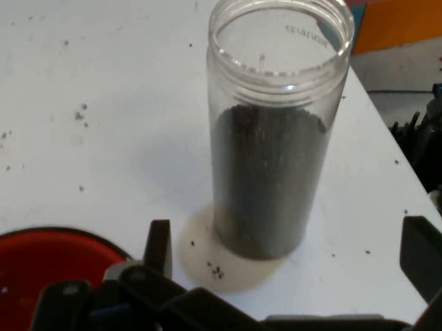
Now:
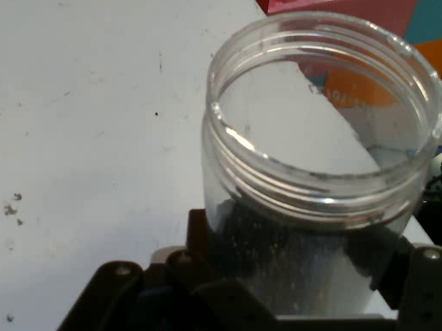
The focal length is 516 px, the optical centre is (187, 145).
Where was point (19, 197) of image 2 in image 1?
[85, 107]
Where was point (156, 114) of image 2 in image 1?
[190, 45]
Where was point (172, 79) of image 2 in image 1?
[205, 17]
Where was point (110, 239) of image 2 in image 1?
[152, 139]
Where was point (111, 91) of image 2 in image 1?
[155, 26]
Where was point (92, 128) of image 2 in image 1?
[140, 56]
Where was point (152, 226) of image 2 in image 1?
[183, 131]
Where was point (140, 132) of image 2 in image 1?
[177, 60]
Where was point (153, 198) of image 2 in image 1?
[185, 111]
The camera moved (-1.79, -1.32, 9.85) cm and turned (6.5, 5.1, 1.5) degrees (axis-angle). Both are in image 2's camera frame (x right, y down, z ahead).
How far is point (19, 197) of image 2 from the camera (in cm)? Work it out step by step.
Same point in image 1: (85, 107)
Lens distortion: small
Corrected for the turn = (85, 107) rotated by (-6.5, -5.1, -1.5) degrees = (36, 169)
Parallax in y = 169 - 197 = -28 px
Pixels from centre = 169 - 145 = 24 px
Depth = (focal length * move down - pixels from centre * move ahead) / parallax = (516 * (-1.32) - 24 * 9.85) / (-28) = (-681.12 - 236.4) / (-28) = -917.52 / (-28) = 32.8 cm
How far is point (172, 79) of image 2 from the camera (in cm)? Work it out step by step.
Same point in image 1: (205, 17)
Lens distortion: small
Corrected for the turn = (205, 17) rotated by (-6.5, -5.1, -1.5) degrees = (157, 78)
Parallax in x = 157 - 172 = -15 px
Pixels from centre = 157 - 187 = -30 px
Depth = (focal length * move right - pixels from centre * move ahead) / parallax = (516 * (-1.79) - (-30) * 9.85) / (-15) = (-923.64 - (-295.5)) / (-15) = -628.14 / (-15) = 41.9 cm
